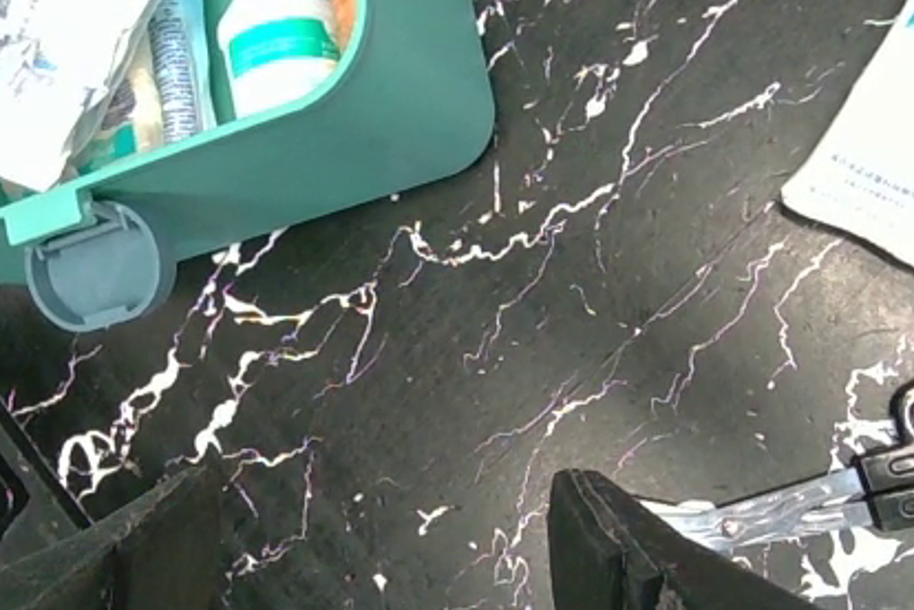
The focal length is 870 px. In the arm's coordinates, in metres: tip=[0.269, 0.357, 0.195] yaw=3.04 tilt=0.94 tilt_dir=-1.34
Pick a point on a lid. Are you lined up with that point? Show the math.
Lid: at (98, 277)
Spot straight below the gripper: (594, 427)
Gap right in the image ≈ -0.126 m
Gap up in the image ≈ 0.047 m
Image right, in the arm's axes = (cos(yaw), sin(yaw)) = (cos(3.04), sin(3.04)) = (-0.995, 0.101)
Image up, in the arm's axes = (-sin(yaw), cos(yaw)) = (-0.101, -0.995)
Move = gap right × image right + gap up × image up = -0.126 × (-0.995, 0.101) + 0.047 × (-0.101, -0.995) = (0.121, -0.059) m
New position = tip + move = (0.269, 0.357) + (0.121, -0.059) = (0.390, 0.298) m
Distance to move = √(0.121² + (-0.059)²) = 0.135 m
Lined up (within 0.02 m)? 0.135 ≥ 0.02, so no
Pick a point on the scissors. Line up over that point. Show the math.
Scissors: at (906, 487)
Spot straight below the gripper: (594, 427)
Gap right in the image ≈ 0.099 m
Gap up in the image ≈ -0.017 m
Image right, in the arm's axes = (cos(yaw), sin(yaw)) = (cos(3.04), sin(3.04)) = (-0.995, 0.101)
Image up, in the arm's axes = (-sin(yaw), cos(yaw)) = (-0.101, -0.995)
Move = gap right × image right + gap up × image up = 0.099 × (-0.995, 0.101) + (-0.017) × (-0.101, -0.995) = (-0.097, 0.027) m
New position = tip + move = (0.269, 0.357) + (-0.097, 0.027) = (0.172, 0.384) m
Distance to move = √((-0.097)² + 0.027²) = 0.101 m
Lined up before moving (within 0.02 m)? 0.101 ≥ 0.02, so no
